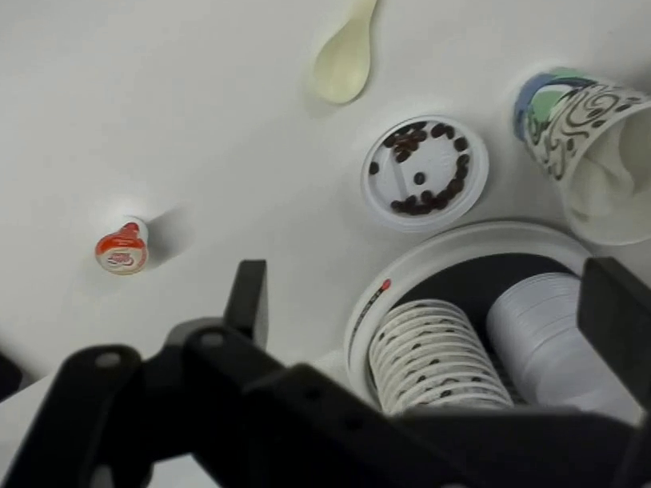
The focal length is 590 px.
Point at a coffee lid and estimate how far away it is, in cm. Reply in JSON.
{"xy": [435, 166], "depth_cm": 42.3}
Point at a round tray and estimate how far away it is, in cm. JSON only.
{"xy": [504, 238], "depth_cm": 43.6}
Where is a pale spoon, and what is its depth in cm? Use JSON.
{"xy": [345, 63], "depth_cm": 36.9}
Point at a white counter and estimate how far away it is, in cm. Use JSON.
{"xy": [185, 112], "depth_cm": 38.0}
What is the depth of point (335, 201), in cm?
42.8
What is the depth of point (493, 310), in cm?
47.0
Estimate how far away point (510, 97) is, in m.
0.41
